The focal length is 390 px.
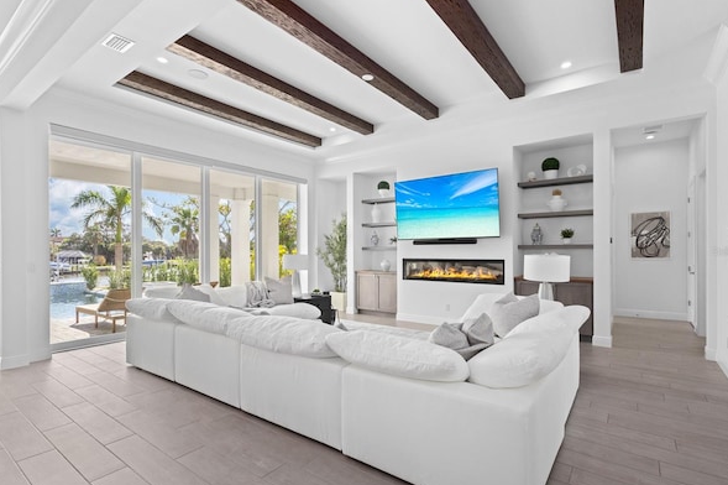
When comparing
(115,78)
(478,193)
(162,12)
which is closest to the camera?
(162,12)

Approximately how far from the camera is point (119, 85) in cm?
421

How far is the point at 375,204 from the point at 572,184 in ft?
11.1

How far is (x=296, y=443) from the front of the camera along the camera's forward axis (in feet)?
7.52

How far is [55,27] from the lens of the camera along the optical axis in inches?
110

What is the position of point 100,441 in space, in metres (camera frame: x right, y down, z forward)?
(-1.59, 1.20, 2.33)

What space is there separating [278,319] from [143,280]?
3.48 metres

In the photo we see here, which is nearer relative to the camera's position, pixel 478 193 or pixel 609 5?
pixel 609 5

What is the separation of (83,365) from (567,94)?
232 inches

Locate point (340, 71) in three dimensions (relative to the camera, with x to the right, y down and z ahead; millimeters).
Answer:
(-244, -1772, 4102)

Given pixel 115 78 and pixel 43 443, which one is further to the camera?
pixel 115 78

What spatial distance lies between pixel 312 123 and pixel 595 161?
3.76 metres

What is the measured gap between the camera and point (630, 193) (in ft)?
21.2

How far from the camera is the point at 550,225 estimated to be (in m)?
5.63

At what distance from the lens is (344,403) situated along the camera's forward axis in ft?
6.83

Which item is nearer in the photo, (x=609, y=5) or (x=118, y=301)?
(x=609, y=5)

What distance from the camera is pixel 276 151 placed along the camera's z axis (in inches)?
270

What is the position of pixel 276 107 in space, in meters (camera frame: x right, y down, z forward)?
(-1.13, -1.73, 5.06)

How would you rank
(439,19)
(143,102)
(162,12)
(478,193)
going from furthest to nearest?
1. (478,193)
2. (143,102)
3. (439,19)
4. (162,12)

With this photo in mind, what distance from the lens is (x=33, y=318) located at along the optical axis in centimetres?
414

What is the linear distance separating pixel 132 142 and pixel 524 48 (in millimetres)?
4697

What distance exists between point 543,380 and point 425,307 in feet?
14.3

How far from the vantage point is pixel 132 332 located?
374 cm
